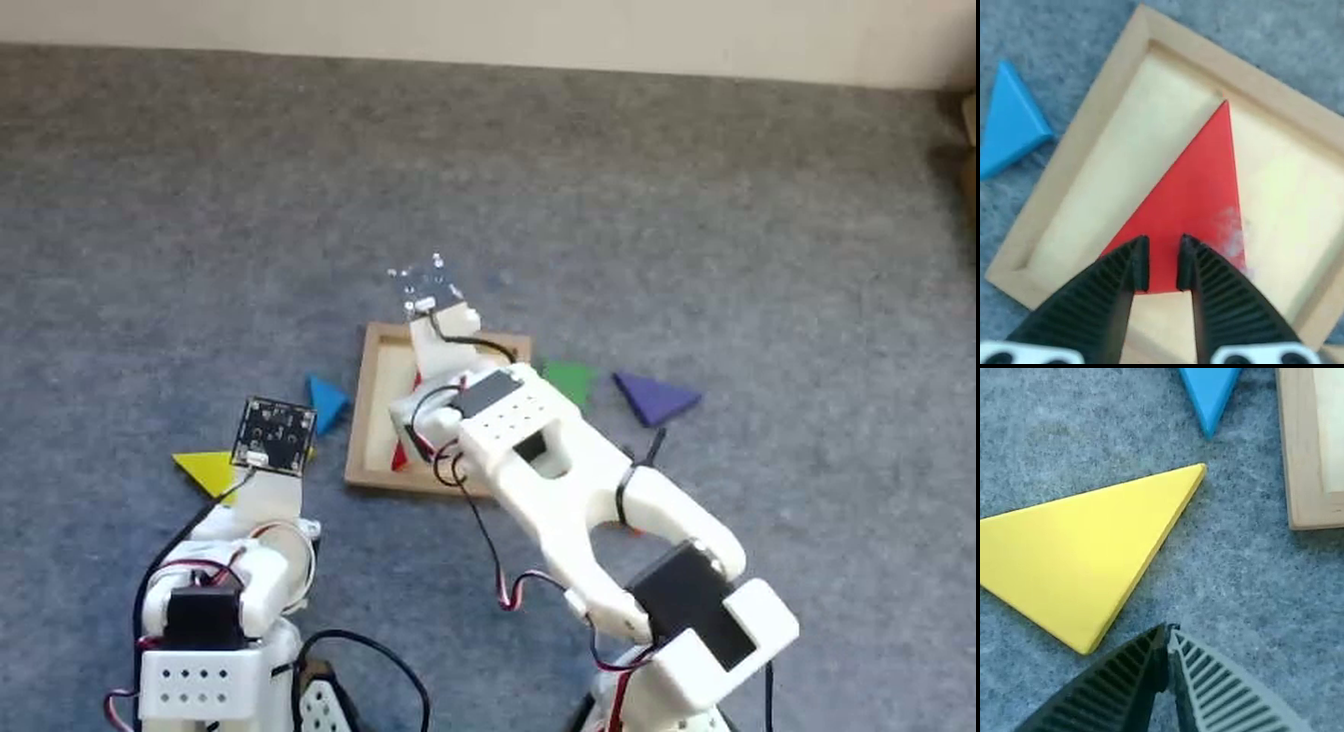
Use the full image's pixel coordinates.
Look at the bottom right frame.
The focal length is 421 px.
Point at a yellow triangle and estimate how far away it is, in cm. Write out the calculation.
Location: (1072, 559)
Endpoints: (1060, 498), (1097, 644)
Apparent span = sqrt((1097 - 1060)^2 + (644 - 498)^2) = 151 px
Actual span: about 4.5 cm
Depth = focal length * actual span / apparent span = 421 * 4.5 / 151 = 12.5 cm
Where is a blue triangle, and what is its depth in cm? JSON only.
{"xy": [1209, 372], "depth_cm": 12.3}
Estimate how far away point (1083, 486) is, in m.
0.134
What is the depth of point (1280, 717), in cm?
8.6
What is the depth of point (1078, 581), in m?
0.123
